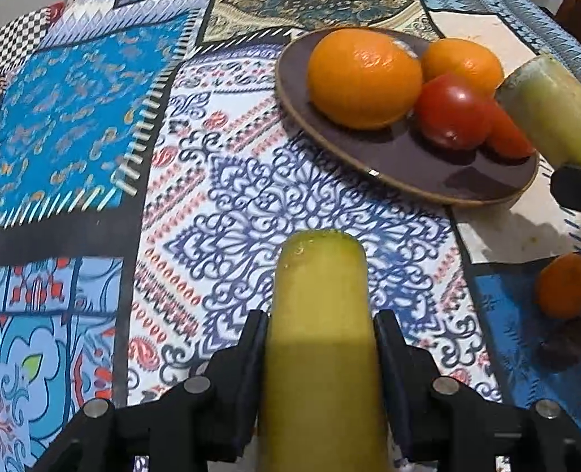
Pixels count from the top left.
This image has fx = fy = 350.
What is the distance between the brown plate seen at (x=436, y=182) and pixel (x=402, y=168), measured point to point?
Best guess: 2.1 cm.
Please compute the straight-line distance between pixel (x=225, y=345) and pixel (x=290, y=384).
Around 6.1 cm.
What is the distance between the camera and pixel (x=503, y=194)?
Somewhere near 17.2 cm.
